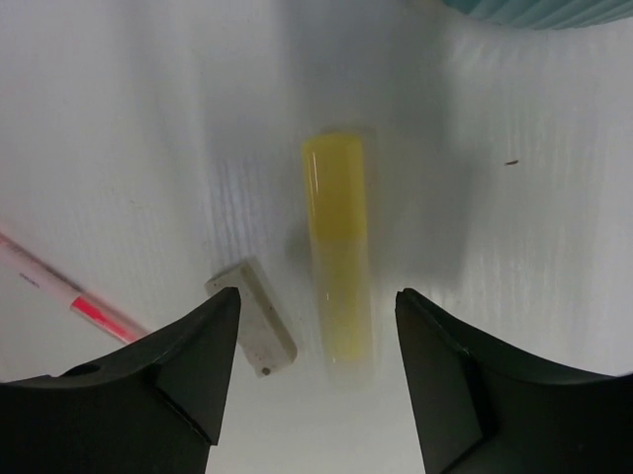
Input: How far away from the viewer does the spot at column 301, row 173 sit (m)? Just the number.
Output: 0.165
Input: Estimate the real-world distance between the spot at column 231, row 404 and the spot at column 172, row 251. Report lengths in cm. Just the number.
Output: 8.8
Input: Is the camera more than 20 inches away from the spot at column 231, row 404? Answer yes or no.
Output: No
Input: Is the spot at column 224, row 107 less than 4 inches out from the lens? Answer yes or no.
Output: No
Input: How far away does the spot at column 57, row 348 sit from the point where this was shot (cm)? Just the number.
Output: 21.4
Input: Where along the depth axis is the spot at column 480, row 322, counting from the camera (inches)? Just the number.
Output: 6.8
